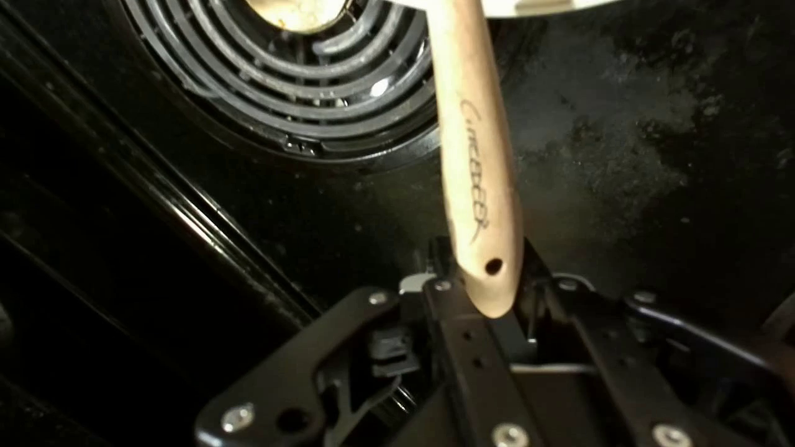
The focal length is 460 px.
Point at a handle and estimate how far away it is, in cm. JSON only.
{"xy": [481, 197], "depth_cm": 13.8}
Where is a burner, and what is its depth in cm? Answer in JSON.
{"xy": [315, 84], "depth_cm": 25.6}
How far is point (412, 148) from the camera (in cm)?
27.4
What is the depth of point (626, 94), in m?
0.24
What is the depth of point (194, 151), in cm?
30.3
